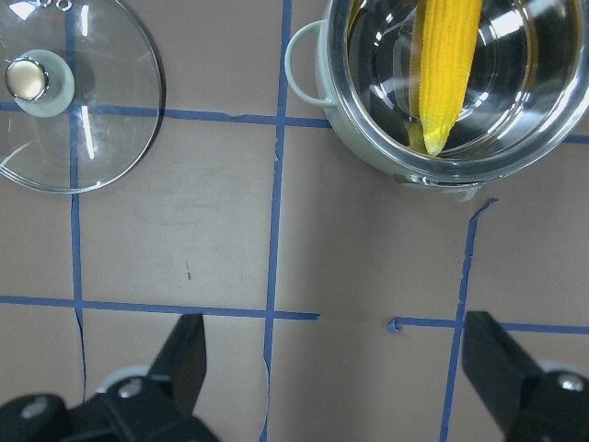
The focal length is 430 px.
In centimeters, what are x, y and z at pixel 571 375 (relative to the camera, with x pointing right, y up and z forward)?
(6.5, -3.7, 10.3)

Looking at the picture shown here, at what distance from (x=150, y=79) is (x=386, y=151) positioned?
0.289m

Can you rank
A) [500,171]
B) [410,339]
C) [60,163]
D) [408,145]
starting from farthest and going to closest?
1. [410,339]
2. [60,163]
3. [408,145]
4. [500,171]

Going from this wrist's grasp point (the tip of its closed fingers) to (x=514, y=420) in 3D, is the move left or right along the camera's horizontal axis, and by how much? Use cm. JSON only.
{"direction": "right", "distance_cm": 3.0}

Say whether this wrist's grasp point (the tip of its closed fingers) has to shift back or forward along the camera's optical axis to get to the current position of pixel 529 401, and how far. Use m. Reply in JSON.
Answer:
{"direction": "back", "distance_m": 0.059}

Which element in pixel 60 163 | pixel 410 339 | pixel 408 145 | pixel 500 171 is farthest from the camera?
pixel 410 339

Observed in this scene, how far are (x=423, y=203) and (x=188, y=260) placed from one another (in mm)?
295

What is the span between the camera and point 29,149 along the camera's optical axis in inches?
19.78

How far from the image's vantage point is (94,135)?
0.500 m

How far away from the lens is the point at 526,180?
0.516 meters

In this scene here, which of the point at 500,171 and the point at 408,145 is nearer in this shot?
the point at 500,171

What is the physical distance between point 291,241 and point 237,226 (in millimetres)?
67

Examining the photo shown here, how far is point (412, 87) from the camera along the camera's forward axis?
0.470 metres

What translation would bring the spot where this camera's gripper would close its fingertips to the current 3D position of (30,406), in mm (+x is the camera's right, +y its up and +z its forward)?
(-69, -1, -68)

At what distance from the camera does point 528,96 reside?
434 mm

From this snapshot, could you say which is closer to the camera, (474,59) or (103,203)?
(474,59)

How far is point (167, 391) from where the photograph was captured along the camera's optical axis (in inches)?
4.25

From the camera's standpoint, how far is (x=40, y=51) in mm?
449

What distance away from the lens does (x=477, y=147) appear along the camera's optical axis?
1.464 feet

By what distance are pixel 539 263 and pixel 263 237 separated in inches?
13.54

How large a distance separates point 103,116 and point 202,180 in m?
0.134

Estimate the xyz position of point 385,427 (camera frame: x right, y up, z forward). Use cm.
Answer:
(11.0, -27.7, 57.1)

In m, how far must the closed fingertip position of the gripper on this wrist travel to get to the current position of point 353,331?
0.405

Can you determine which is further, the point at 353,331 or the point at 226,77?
the point at 353,331

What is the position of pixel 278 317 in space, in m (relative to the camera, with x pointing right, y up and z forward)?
(-0.030, -0.123, 0.543)

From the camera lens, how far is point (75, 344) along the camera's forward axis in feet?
1.793
